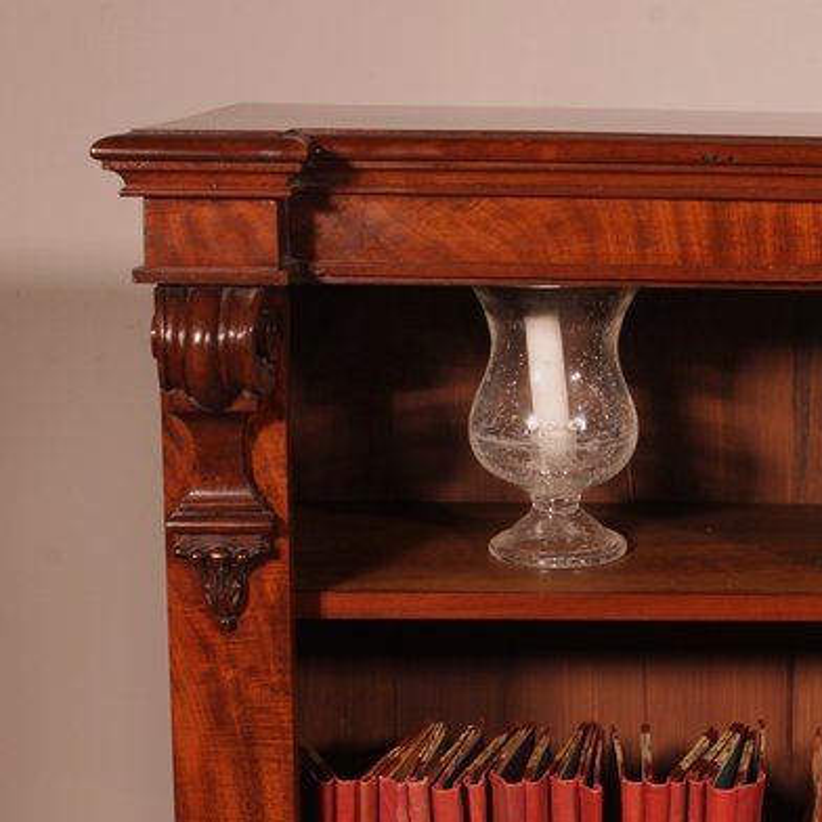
Query: Compute the real length of the glass vase foot.
a: 0.2 m
b: 0.1 m
Result: b
Query: Measure longest side of the scroll carved bracket.
Result: 0.3 m.
Query: With the gripper opened to 0.017 m, will the white candle fit between the fingers?
a: No
b: Yes
Result: a
Query: If I drew a straight line from the white candle at x=548, y=384 to the scroll carved bracket at x=217, y=422, how long would it be?
a: 0.1 m
b: 0.3 m
c: 0.2 m
Result: b
Query: Need depth of the scroll carved bracket from the camera.
a: 4.4 m
b: 18.6 m
c: 2.1 m
d: 9.0 m
Result: c
Query: Is the glass hurricane vase's width under 0.31 m?
a: No
b: Yes
Result: b
Query: Pick the larger object: the glass hurricane vase or the white candle.
a: the white candle
b: the glass hurricane vase
Result: b
